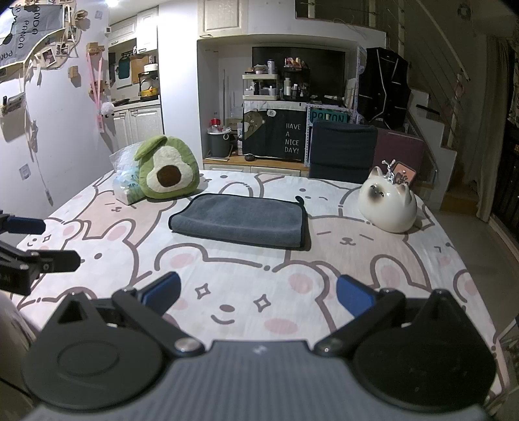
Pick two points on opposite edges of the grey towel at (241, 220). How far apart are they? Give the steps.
Real span ≈ 30.4 cm
Edge pixels: (169, 218), (306, 222)
Span in the image = √((306 - 169)² + (222 - 218)²) = 137 px
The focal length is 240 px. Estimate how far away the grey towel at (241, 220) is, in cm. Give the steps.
Depth = focal length × real span / span in the image = 240 × 30.4 / 137 = 53.3 cm
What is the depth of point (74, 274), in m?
0.388
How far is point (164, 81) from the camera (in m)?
1.977
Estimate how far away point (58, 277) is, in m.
0.375
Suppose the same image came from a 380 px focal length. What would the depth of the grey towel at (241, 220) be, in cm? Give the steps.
Depth = focal length × real span / span in the image = 380 × 30.4 / 137 = 84.3 cm
